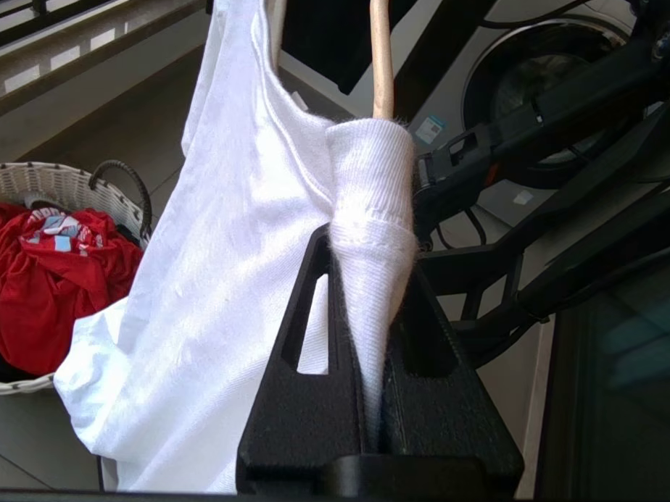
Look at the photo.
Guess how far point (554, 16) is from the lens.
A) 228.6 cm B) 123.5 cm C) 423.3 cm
B)
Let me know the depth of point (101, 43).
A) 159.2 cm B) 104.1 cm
B)
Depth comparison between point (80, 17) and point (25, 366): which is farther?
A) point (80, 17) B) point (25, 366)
A)
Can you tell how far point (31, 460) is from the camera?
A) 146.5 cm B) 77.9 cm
B)
